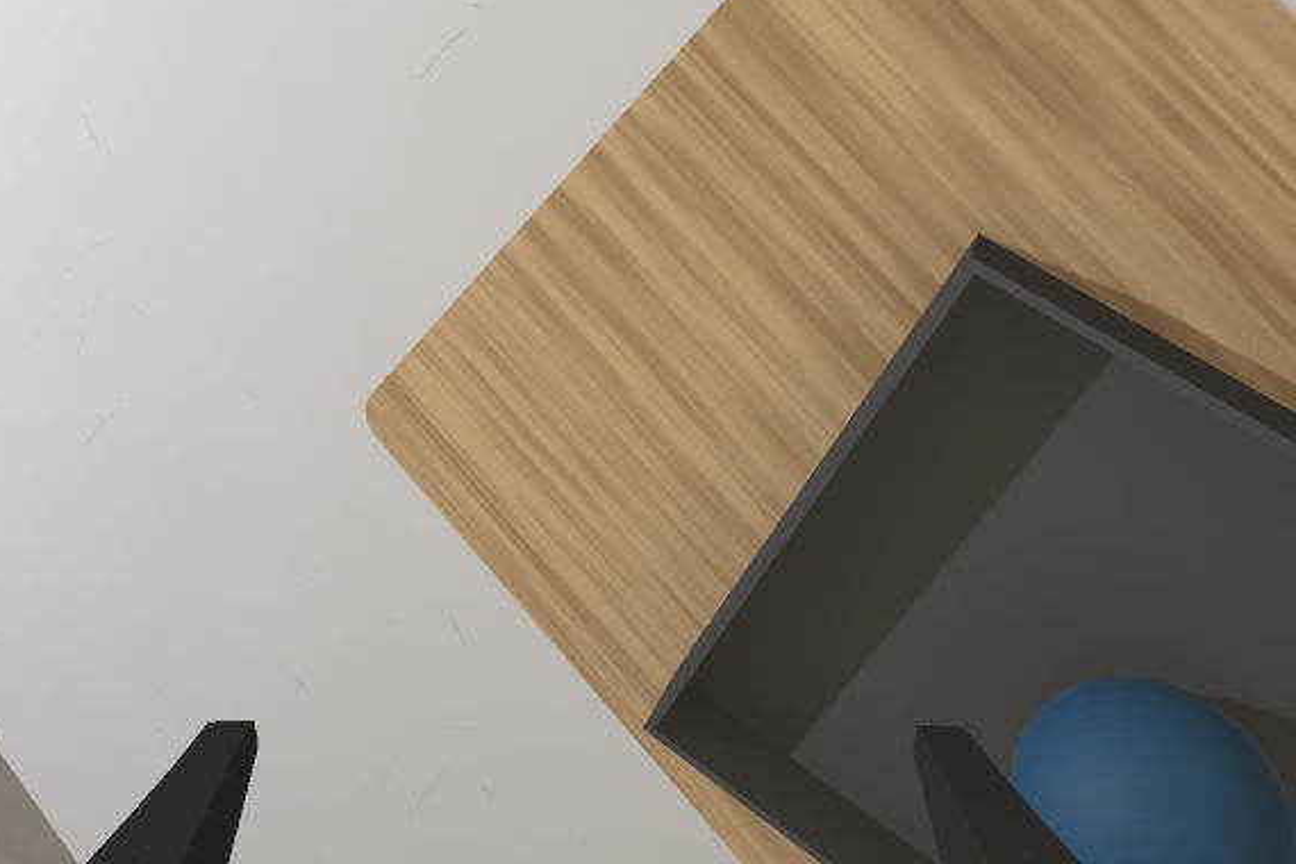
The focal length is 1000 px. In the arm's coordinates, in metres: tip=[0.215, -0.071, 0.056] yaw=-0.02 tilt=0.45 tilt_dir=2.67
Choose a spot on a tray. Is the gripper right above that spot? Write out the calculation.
Tray: pixel (999, 562)
Spot straight below the gripper: (799, 402)
Error right in the picture ≈ 0.054 m
Error up in the picture ≈ -0.035 m
Picture right, in the arm's axes = (cos(yaw), sin(yaw)) = (cos(-0.02), sin(-0.02)) = (1.000, -0.020)
Picture up, in the arm's axes = (-sin(yaw), cos(yaw)) = (0.020, 1.000)
Move = error right × picture right + error up × picture up = 0.054 × (1.000, -0.020) + (-0.035) × (0.020, 1.000) = (0.053, -0.036) m
New position = tip + move = (0.215, -0.071) + (0.053, -0.036) = (0.268, -0.107) m
Length of the move = √(0.053² + (-0.036)²) = 0.064 m
Lined up (within 0.02 m)? 0.064 ≥ 0.02, so no
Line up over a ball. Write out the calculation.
Ball: pixel (1151, 778)
Spot straight below the gripper: (799, 402)
Error right in the picture ≈ 0.087 m
Error up in the picture ≈ -0.053 m
Picture right, in the arm's axes = (cos(yaw), sin(yaw)) = (cos(-0.02), sin(-0.02)) = (1.000, -0.020)
Picture up, in the arm's axes = (-sin(yaw), cos(yaw)) = (0.020, 1.000)
Move = error right × picture right + error up × picture up = 0.087 × (1.000, -0.020) + (-0.053) × (0.020, 1.000) = (0.086, -0.055) m
New position = tip + move = (0.215, -0.071) + (0.086, -0.055) = (0.301, -0.126) m
Length of the move = √(0.086² + (-0.055)²) = 0.102 m
Lined up to begin with (within 0.02 m)? 0.102 ≥ 0.02, so no
